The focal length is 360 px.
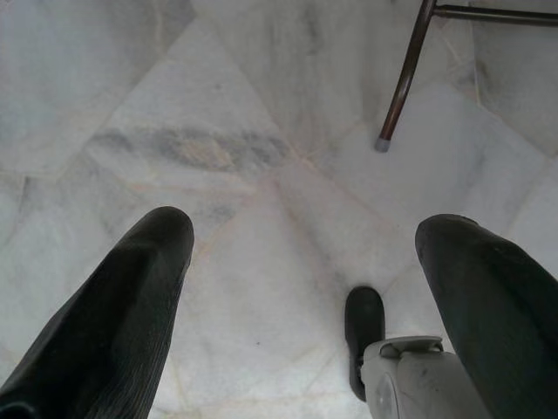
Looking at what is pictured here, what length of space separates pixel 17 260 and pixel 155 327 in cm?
78.4

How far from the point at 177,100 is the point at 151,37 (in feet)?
0.478

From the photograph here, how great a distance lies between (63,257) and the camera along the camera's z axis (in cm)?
67.9

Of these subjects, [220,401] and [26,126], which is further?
[26,126]

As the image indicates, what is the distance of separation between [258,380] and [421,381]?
45.1 centimetres

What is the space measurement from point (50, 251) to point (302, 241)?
486 millimetres

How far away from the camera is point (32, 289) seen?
0.677 meters

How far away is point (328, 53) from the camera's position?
682mm

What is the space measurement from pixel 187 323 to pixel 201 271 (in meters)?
0.096

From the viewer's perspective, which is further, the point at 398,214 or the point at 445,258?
the point at 398,214

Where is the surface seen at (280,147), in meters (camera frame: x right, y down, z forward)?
(-0.003, -0.118, 0.669)

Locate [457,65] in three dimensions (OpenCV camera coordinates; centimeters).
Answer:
(33.3, -27.3, 67.1)

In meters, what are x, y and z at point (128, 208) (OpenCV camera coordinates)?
(-0.293, -0.003, 0.678)

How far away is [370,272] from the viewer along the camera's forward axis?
0.637 meters

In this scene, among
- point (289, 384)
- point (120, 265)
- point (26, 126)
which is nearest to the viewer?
point (120, 265)

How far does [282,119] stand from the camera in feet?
2.213

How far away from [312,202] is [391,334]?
10.66 inches

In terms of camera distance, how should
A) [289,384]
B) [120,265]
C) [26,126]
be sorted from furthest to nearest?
[26,126] → [289,384] → [120,265]

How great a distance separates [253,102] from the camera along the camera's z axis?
2.235ft

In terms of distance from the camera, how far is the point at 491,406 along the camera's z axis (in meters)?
0.068

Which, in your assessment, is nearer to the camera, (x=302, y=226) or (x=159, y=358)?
(x=159, y=358)

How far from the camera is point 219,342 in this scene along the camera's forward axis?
0.641 meters

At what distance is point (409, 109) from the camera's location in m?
0.665
